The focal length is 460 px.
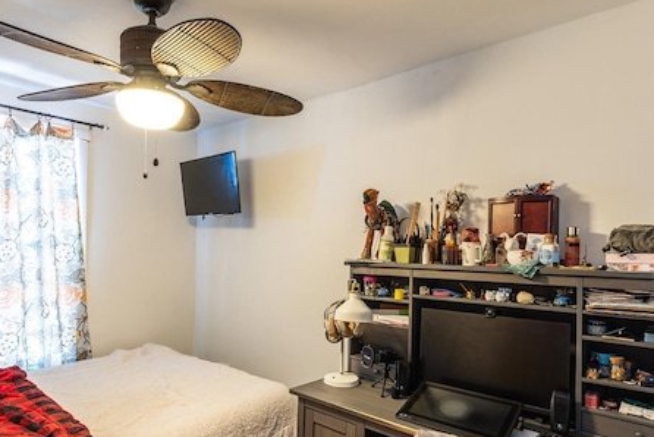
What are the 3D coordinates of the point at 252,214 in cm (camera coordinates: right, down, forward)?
(-58, -2, 353)

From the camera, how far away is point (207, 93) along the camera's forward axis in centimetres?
196

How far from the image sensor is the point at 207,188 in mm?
3527

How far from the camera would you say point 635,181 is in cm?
197

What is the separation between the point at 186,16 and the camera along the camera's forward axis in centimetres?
212

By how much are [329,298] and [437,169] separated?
3.49 feet

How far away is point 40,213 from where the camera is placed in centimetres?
298

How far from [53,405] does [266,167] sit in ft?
6.76

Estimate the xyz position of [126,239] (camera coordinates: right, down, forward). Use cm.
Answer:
(-158, 17, 354)

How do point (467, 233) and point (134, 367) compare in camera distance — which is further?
point (134, 367)

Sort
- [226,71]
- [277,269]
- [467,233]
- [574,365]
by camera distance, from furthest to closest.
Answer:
[277,269] > [226,71] > [467,233] > [574,365]

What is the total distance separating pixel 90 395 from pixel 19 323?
2.88 ft

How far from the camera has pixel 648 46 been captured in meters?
1.99

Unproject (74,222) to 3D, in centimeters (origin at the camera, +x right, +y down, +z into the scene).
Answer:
(-178, 3, 315)

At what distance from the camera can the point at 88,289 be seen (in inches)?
129

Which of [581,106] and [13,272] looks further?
[13,272]

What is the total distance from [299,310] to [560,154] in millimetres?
1823

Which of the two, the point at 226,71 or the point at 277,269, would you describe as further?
the point at 277,269

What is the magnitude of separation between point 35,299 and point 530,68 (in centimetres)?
321

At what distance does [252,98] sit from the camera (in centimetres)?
200

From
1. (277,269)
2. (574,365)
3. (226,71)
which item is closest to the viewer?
(574,365)

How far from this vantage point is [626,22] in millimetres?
2055

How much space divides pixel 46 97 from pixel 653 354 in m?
2.80
